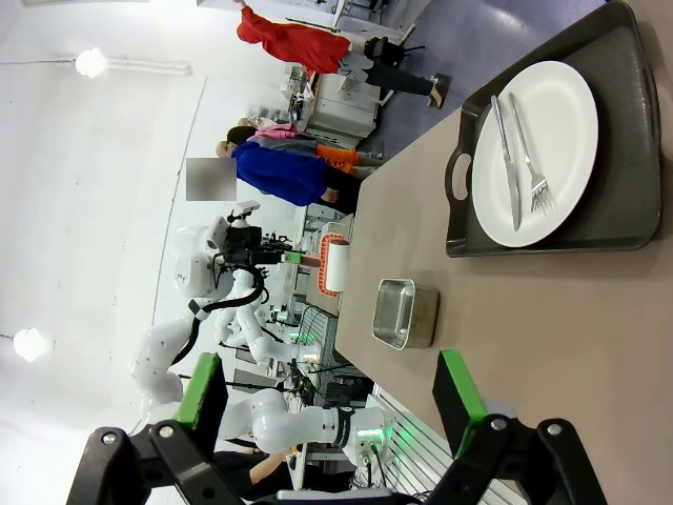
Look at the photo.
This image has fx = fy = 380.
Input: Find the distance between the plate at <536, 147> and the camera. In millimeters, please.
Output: approx. 439 millimeters
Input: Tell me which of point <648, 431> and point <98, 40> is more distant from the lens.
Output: point <98, 40>
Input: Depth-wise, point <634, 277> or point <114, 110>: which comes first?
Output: point <634, 277>
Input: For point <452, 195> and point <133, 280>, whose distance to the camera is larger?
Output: point <133, 280>
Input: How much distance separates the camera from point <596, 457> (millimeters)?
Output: approx. 274 millimeters
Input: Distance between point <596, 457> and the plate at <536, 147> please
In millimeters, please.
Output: approx. 376 millimeters
